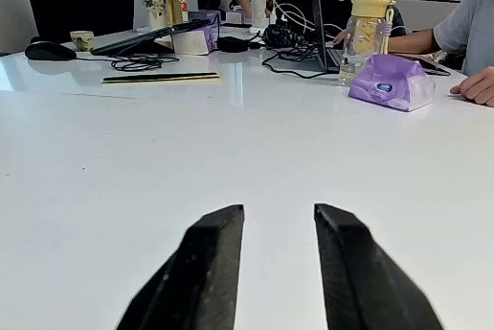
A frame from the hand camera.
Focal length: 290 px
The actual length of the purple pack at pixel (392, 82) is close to 137 mm.
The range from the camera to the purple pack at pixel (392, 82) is 499 mm.
